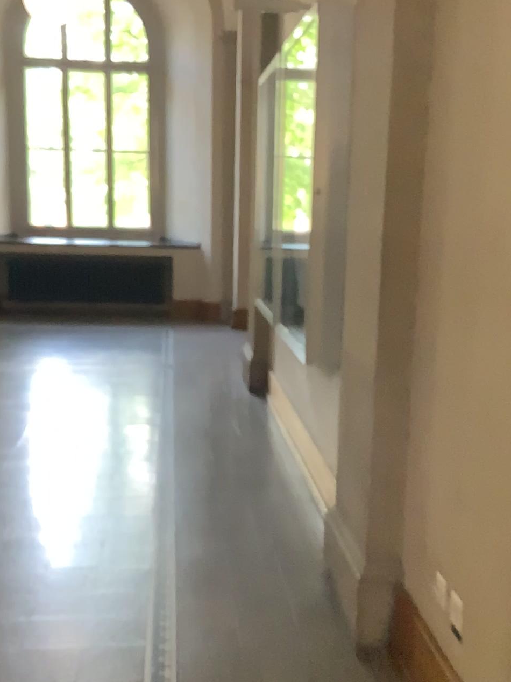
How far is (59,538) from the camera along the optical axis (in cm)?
356

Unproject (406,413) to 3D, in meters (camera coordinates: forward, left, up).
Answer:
(2.67, -0.47, -0.22)

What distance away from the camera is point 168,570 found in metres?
3.28

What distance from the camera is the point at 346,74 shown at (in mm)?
3219

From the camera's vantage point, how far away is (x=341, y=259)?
129 inches

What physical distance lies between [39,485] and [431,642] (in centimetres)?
239

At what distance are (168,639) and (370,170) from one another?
64.0 inches

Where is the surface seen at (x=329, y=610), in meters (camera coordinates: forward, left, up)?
(3.01, -0.26, -0.94)

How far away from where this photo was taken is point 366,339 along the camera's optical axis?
2728mm

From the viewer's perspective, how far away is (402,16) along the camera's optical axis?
8.41 feet

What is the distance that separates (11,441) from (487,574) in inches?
137

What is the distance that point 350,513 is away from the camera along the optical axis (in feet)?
9.51

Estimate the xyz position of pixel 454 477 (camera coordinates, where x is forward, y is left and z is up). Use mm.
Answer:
(2275, -527, -360)

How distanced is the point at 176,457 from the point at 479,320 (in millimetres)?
2836

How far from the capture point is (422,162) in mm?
2507

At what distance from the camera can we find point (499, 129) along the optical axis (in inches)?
77.7
